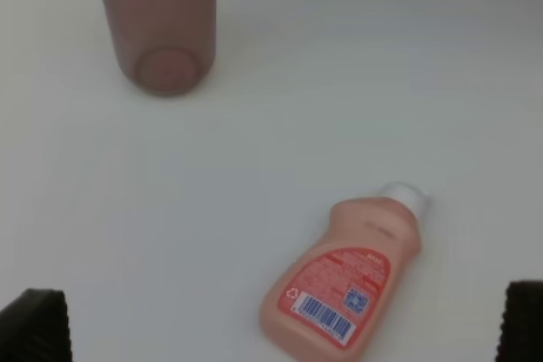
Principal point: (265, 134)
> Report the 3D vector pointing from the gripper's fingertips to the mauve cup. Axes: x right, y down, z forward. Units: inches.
[-2.4, -4.0, 10.3]
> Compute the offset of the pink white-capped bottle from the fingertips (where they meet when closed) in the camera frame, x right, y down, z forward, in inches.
[1.5, 1.8, 9.4]
